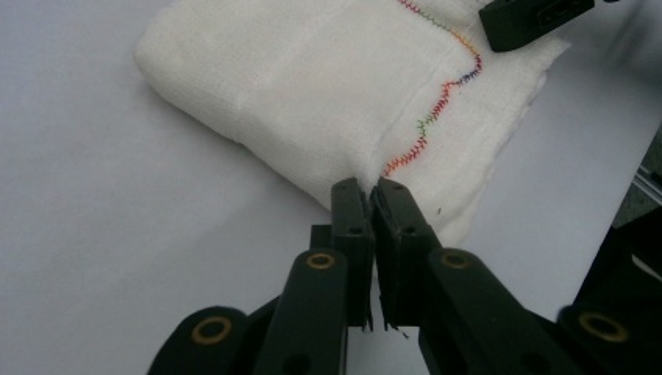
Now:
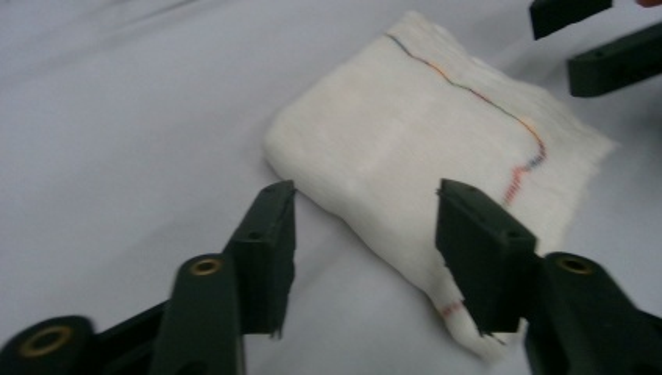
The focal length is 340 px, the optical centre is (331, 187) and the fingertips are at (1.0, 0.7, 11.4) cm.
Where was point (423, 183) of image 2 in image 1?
[335, 96]
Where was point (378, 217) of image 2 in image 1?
[278, 136]
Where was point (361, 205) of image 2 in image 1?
[256, 121]
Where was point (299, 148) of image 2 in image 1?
[176, 58]
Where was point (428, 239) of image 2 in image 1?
[337, 159]
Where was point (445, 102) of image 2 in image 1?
[364, 6]
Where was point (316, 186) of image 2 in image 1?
[200, 103]
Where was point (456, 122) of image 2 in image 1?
[376, 29]
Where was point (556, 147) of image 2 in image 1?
[495, 58]
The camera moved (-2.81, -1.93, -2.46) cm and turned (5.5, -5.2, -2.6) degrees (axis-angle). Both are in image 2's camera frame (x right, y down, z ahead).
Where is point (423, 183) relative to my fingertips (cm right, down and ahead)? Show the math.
Same point in image 1: (335, 96)
Lens distortion: small
With the camera's turn undone = (335, 96) rotated by (-5.5, 5.2, 2.6) degrees = (369, 131)
Parallax in x = 369 - 423 = -54 px
Pixels from centre = 369 - 331 = 38 px
Depth = (focal length * move right - pixels from centre * move ahead) / parallax = (340 * (-2.81) - 38 * (-2.46)) / (-54) = (-955.4 - (-93.48)) / (-54) = -861.92 / (-54) = 16.0 cm
Right of the camera = (x - centre x) * depth / focal length = (423 - 331) * 16.0 / 340 = 4.3 cm
Down from the camera = (y - centre y) * depth / focal length = (183 - 187) * 16.0 / 340 = -0.2 cm
From the fingertips = (right, down, depth) - fingertips = (4.3, -0.2, 16.0) - (1.0, 0.7, 11.4) = (3.3, -0.9, 4.6) cm
Is that point where the fingertips would close? no
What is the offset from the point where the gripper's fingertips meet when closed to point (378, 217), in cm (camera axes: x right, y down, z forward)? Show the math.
Same point in image 1: (278, 136)
Lens distortion: small
With the camera's turn undone = (278, 136) rotated by (-5.5, 5.2, 2.6) degrees = (311, 168)
Parallax in x = 311 - 378 = -67 px
Pixels from centre = 311 - 331 = -20 px
Depth = (focal length * move right - pixels from centre * move ahead) / parallax = (340 * (-2.81) - (-20) * (-2.46)) / (-67) = (-955.4 - 49.2) / (-67) = -1004.6 / (-67) = 15.0 cm
Right of the camera = (x - centre x) * depth / focal length = (378 - 331) * 15.0 / 340 = 2.1 cm
Down from the camera = (y - centre y) * depth / focal length = (217 - 187) * 15.0 / 340 = 1.3 cm
From the fingertips = (right, down, depth) - fingertips = (2.1, 1.3, 15.0) - (1.0, 0.7, 11.4) = (1.1, 0.6, 3.6) cm
Is that point where the fingertips would close? no
